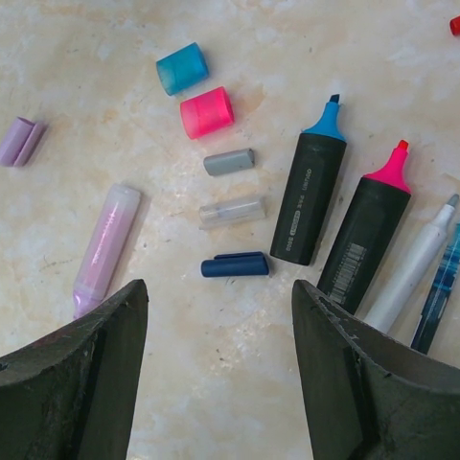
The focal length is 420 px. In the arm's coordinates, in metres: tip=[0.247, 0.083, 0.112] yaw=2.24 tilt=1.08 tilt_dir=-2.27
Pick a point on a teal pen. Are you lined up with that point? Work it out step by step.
Teal pen: pixel (455, 251)
Spot straight below the gripper: (284, 296)
Offset right in the image ≈ 0.091 m
Offset up in the image ≈ 0.022 m
Image right, in the arm's axes = (cos(yaw), sin(yaw)) = (cos(2.24), sin(2.24)) = (-0.620, 0.784)
Image up, in the arm's axes = (-sin(yaw), cos(yaw)) = (-0.784, -0.620)
Move = offset right × image right + offset up × image up = 0.091 × (-0.620, 0.784) + 0.022 × (-0.784, -0.620) = (-0.074, 0.058) m
Target = tip + move = (0.247, 0.083) + (-0.074, 0.058) = (0.173, 0.141) m
Distance to move = √((-0.074)² + 0.058²) = 0.094 m
Lined up (within 0.02 m)? 0.094 ≥ 0.02, so no
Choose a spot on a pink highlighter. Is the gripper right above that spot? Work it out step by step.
Pink highlighter: pixel (91, 287)
Spot straight below the gripper: (284, 296)
Offset right in the image ≈ -0.135 m
Offset up in the image ≈ 0.008 m
Image right, in the arm's axes = (cos(yaw), sin(yaw)) = (cos(2.24), sin(2.24)) = (-0.620, 0.784)
Image up, in the arm's axes = (-sin(yaw), cos(yaw)) = (-0.784, -0.620)
Move = offset right × image right + offset up × image up = -0.135 × (-0.620, 0.784) + 0.008 × (-0.784, -0.620) = (0.077, -0.111) m
Target = tip + move = (0.247, 0.083) + (0.077, -0.111) = (0.324, -0.028) m
Distance to move = √(0.077² + (-0.111)²) = 0.135 m
Lined up (within 0.02 m)? 0.135 ≥ 0.02, so no
